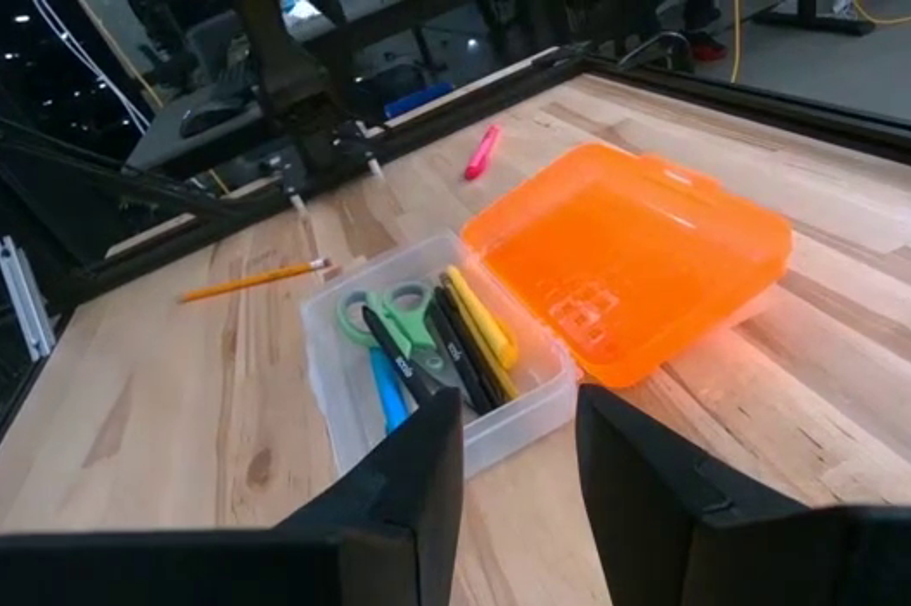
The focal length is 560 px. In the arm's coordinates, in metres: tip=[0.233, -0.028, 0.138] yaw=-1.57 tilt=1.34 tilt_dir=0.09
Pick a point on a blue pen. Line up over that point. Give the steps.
Blue pen: pixel (393, 404)
Going straight down, the gripper lands: below the picture
Error right in the picture ≈ -0.106 m
Error up in the picture ≈ 0.162 m
Picture right, in the arm's axes = (cos(yaw), sin(yaw)) = (cos(-1.57), sin(-1.57)) = (0.001, -1.000)
Picture up, in the arm's axes = (-sin(yaw), cos(yaw)) = (1.000, 0.001)
Move = error right * picture right + error up * picture up = -0.106 * (0.001, -1.000) + 0.162 * (1.000, 0.001) = (0.162, 0.106) m
Goal = tip + move = (0.233, -0.028) + (0.162, 0.106) = (0.395, 0.078) m
Length of the move = sqrt(0.162^2 + 0.106^2) = 0.194 m
Lined up already (within 0.02 m)? 0.194 >= 0.02, so no
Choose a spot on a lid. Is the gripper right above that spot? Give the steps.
Lid: pixel (631, 252)
Going straight down, the gripper lands: below the picture
Error right in the picture ≈ 0.058 m
Error up in the picture ≈ 0.259 m
Picture right, in the arm's axes = (cos(yaw), sin(yaw)) = (cos(-1.57), sin(-1.57)) = (0.001, -1.000)
Picture up, in the arm's axes = (-sin(yaw), cos(yaw)) = (1.000, 0.001)
Move = error right * picture right + error up * picture up = 0.058 * (0.001, -1.000) + 0.259 * (1.000, 0.001) = (0.259, -0.058) m
Goal = tip + move = (0.233, -0.028) + (0.259, -0.058) = (0.492, -0.086) m
Length of the move = sqrt(0.259^2 + (-0.058)^2) = 0.265 m
Lined up (within 0.02 m)? 0.265 >= 0.02, so no
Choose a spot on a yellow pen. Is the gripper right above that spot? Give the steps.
Yellow pen: pixel (496, 339)
Going straight down, the gripper lands: below the picture
Error right in the picture ≈ -0.040 m
Error up in the picture ≈ 0.198 m
Picture right, in the arm's axes = (cos(yaw), sin(yaw)) = (cos(-1.57), sin(-1.57)) = (0.001, -1.000)
Picture up, in the arm's axes = (-sin(yaw), cos(yaw)) = (1.000, 0.001)
Move = error right * picture right + error up * picture up = -0.040 * (0.001, -1.000) + 0.198 * (1.000, 0.001) = (0.198, 0.040) m
Goal = tip + move = (0.233, -0.028) + (0.198, 0.040) = (0.431, 0.012) m
Length of the move = sqrt(0.198^2 + 0.040^2) = 0.202 m
Lined up (within 0.02 m)? 0.202 >= 0.02, so no
